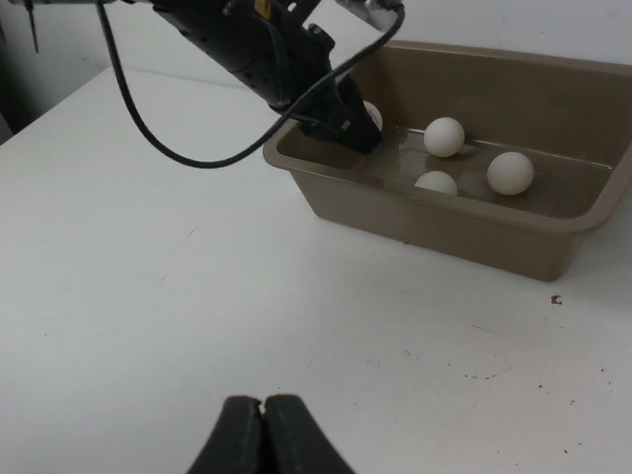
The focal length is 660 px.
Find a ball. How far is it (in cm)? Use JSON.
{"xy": [512, 168], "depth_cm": 60.7}
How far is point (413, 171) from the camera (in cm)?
69.3
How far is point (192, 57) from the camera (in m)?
0.932
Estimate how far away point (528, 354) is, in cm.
50.9
